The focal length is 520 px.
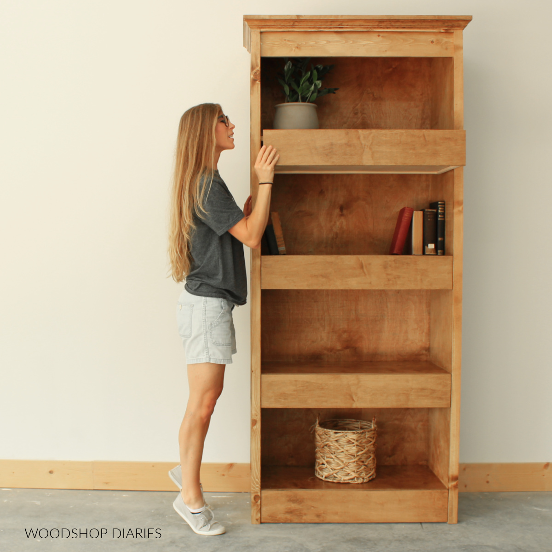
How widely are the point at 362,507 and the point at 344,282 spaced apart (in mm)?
929

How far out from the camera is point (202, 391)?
6.65ft

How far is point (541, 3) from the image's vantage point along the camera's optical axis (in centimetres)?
239

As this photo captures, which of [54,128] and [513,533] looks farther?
[54,128]

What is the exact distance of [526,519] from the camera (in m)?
2.18

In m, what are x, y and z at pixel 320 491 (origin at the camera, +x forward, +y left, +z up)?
(2.13, -0.18, -0.88)

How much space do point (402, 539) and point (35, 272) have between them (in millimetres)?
1989

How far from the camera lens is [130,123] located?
95.0 inches

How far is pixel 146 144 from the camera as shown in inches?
95.3

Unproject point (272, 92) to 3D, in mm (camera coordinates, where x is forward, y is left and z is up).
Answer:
(2371, 16, 834)

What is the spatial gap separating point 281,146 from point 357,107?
575mm

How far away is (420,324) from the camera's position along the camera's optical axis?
7.98 feet

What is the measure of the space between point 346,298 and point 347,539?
1.00 m

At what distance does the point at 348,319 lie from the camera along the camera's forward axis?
2432 millimetres

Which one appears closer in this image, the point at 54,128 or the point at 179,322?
the point at 179,322

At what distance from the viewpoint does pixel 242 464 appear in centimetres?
247

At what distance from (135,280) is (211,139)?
32.5 inches

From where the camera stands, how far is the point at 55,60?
241cm

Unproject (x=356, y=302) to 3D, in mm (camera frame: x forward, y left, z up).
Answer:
(2430, -374, -123)

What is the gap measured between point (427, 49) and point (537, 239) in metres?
1.03

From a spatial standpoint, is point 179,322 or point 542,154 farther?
point 542,154
